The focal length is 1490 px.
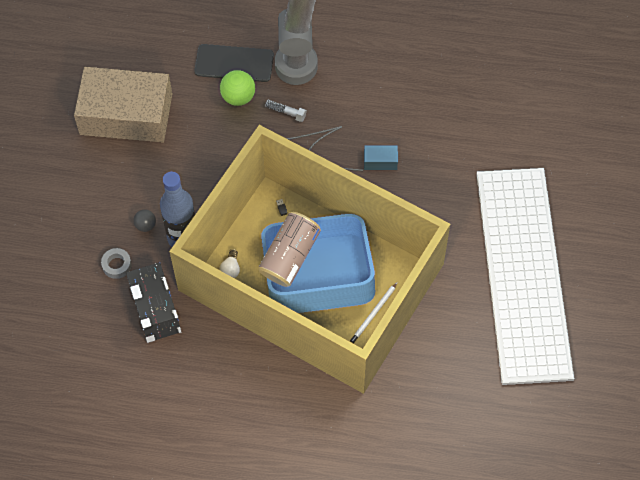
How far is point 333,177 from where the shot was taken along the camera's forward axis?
8.897 feet

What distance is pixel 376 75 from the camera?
9.771ft

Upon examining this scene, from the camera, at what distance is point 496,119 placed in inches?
115.43

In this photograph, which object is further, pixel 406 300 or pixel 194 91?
pixel 194 91

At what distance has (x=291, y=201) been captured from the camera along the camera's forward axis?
285.2 centimetres

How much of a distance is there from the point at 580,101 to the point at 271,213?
0.659 metres

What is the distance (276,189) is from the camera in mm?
2863

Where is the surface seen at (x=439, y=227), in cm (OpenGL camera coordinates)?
(21.2, 2.2, -263.9)

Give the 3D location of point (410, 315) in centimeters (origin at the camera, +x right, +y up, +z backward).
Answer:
(16.6, -13.9, -273.3)

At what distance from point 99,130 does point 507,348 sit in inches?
35.22

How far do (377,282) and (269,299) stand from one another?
0.278 m

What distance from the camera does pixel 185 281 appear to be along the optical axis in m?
2.709

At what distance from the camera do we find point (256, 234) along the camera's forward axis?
2.821 metres

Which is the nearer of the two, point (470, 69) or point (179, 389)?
point (179, 389)

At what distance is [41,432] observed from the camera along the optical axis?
2.655 metres

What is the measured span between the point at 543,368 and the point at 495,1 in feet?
2.666
